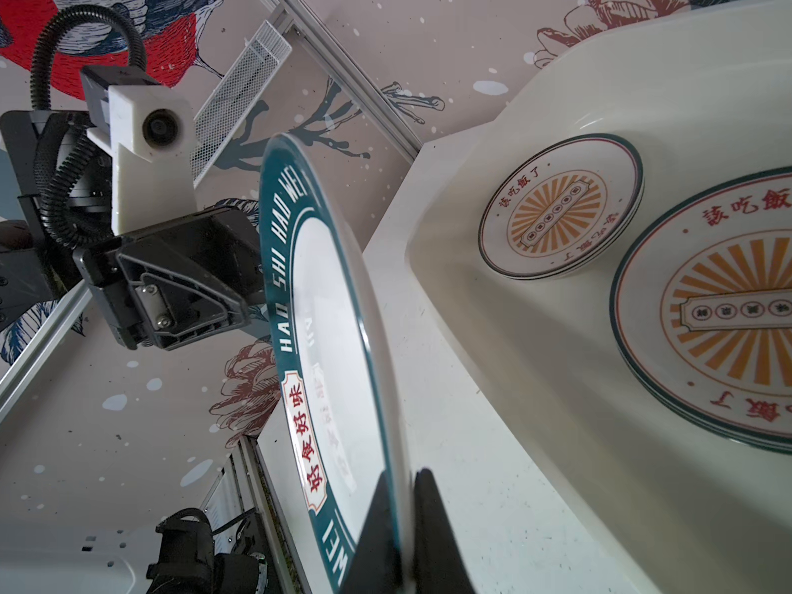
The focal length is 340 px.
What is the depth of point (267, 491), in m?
0.57
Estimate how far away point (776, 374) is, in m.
0.20
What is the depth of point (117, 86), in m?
0.17
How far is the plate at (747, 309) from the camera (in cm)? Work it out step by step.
Physical size ≈ 18.1 cm
Opposite edges: (748, 176), (748, 442)
Size in the image = 442 − 176 = 266 px
Distance from the camera = focal length × physical size / size in the image = 340 × 18.1 / 266 = 23.1 cm
